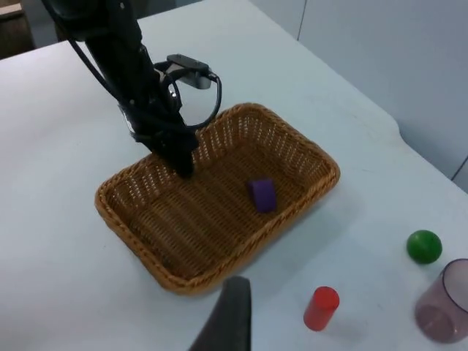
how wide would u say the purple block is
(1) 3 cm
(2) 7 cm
(1) 3 cm

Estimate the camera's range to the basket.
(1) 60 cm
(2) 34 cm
(1) 60 cm

